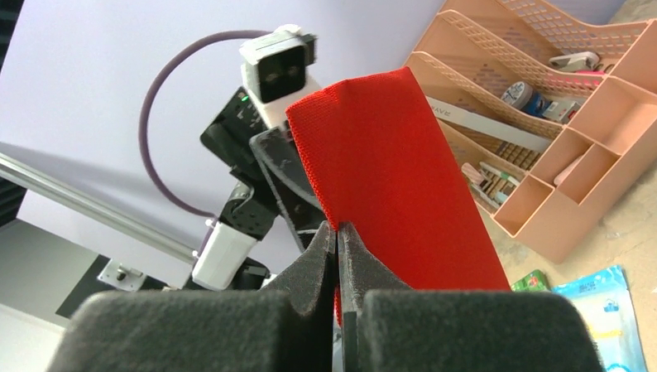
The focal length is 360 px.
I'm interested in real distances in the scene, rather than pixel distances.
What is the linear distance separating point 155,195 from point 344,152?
76.4 cm

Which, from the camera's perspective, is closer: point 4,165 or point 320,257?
point 320,257

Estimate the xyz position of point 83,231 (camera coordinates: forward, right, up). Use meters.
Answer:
(0.951, -0.641, -0.119)

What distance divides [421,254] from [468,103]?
0.647 meters

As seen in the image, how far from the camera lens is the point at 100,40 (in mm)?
677

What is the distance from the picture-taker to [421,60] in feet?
2.234

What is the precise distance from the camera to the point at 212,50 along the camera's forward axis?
68.6 centimetres

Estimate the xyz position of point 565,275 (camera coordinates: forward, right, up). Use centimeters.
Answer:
(47.3, 32.3, -12.2)

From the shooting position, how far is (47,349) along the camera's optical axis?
2745mm

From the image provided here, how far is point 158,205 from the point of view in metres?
0.808

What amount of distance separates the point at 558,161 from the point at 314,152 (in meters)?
0.492

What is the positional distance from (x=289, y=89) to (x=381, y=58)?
0.475 meters

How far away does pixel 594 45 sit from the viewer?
1.908 feet

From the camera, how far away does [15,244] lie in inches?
123.88

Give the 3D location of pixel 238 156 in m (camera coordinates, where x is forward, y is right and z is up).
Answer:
(0.346, -0.085, 0.028)

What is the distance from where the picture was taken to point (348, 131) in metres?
0.145

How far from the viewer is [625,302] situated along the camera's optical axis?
15.16 inches

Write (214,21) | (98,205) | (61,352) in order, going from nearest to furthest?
(61,352) < (214,21) < (98,205)

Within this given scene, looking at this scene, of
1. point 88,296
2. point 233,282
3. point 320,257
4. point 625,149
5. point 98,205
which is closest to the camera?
point 320,257

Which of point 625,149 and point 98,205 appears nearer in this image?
point 625,149

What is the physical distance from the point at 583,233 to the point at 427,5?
473 millimetres

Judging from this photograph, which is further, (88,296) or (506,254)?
(88,296)

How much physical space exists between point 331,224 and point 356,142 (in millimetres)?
35
